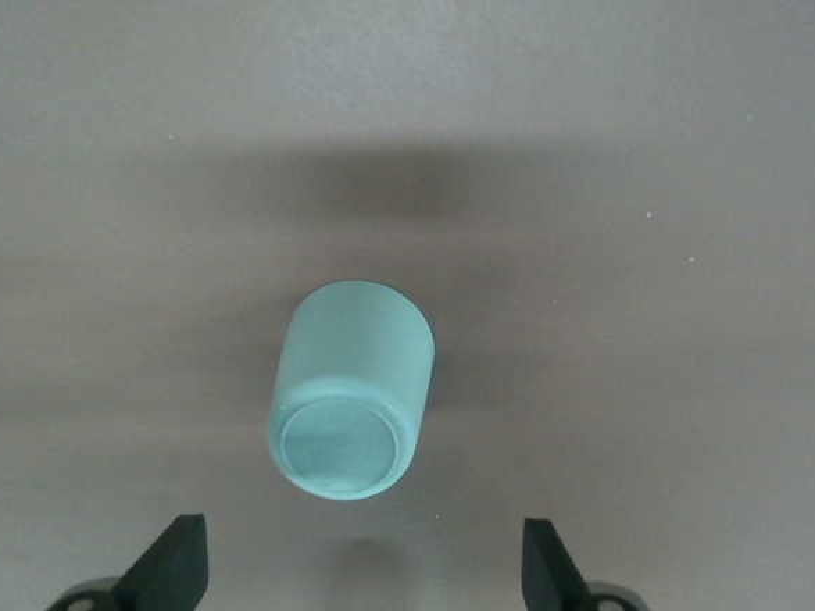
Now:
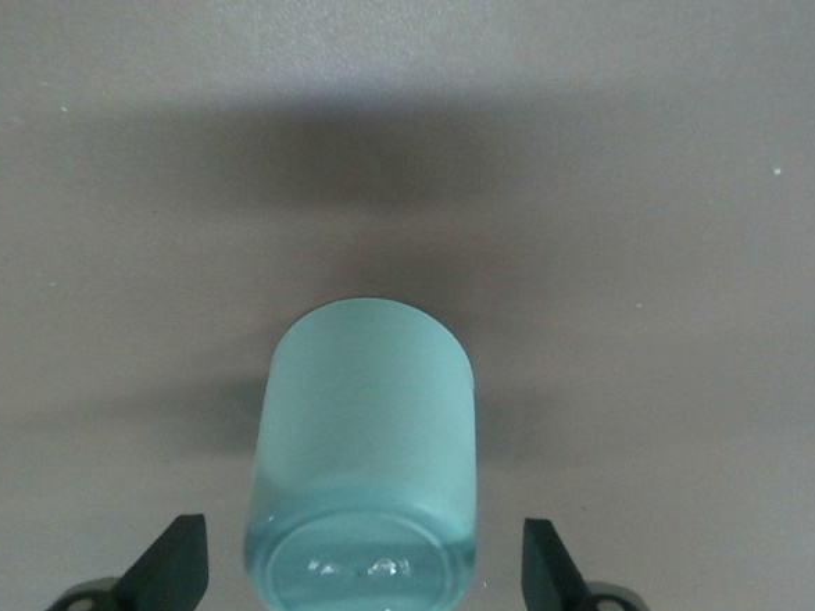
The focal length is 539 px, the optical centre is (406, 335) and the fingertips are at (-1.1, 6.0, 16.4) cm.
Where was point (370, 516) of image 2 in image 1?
[350, 402]
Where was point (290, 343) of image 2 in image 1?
[305, 308]
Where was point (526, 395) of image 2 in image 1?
[475, 363]
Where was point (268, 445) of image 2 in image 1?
[285, 364]
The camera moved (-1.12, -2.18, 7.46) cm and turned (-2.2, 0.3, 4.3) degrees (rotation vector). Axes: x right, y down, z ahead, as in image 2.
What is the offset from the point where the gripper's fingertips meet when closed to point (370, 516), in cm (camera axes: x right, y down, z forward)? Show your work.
Same point in image 1: (350, 402)
Lens distortion: small
Without the rotation = (350, 402) rotated by (2.2, -0.3, -4.3) degrees = (352, 385)
Disparity in y = 385 - 516 = -131 px
Pixels from centre = 385 - 335 = 50 px
Depth = (focal length * move down - pixels from centre * move ahead) / disparity = (539 * (-2.18) - 50 * 7.46) / (-131) = (-1175.02 - 373) / (-131) = -1548.02 / (-131) = 11.8 cm
Right of the camera = (x - centre x) * depth / focal length = (370 - 406) * 11.8 / 539 = -0.8 cm
Down from the camera = (y - centre y) * depth / focal length = (516 - 335) * 11.8 / 539 = 4.0 cm
Offset = (right, down, depth) - fingertips = (-0.8, 4.0, 11.8) - (-1.1, 6.0, 16.4) = (0.3, -2.0, -4.6) cm
Between the fingers? no
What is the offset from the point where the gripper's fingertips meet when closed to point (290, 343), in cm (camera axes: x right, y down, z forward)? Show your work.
Same point in image 1: (305, 308)
Lens distortion: small
Without the rotation = (305, 308) rotated by (2.2, -0.3, -4.3) degrees = (299, 295)
Disparity in y = 295 - 343 = -48 px
Pixels from centre = 295 - 335 = -40 px
Depth = (focal length * move down - pixels from centre * move ahead) / disparity = (539 * (-2.18) - (-40) * 7.46) / (-48) = (-1175.02 - (-298.4)) / (-48) = -876.62 / (-48) = 18.3 cm
Right of the camera = (x - centre x) * depth / focal length = (290 - 406) * 18.3 / 539 = -3.9 cm
Down from the camera = (y - centre y) * depth / focal length = (343 - 335) * 18.3 / 539 = 0.3 cm
Offset = (right, down, depth) - fingertips = (-3.9, 0.3, 18.3) - (-1.1, 6.0, 16.4) = (-2.8, -5.7, 1.9) cm
Between the fingers? no
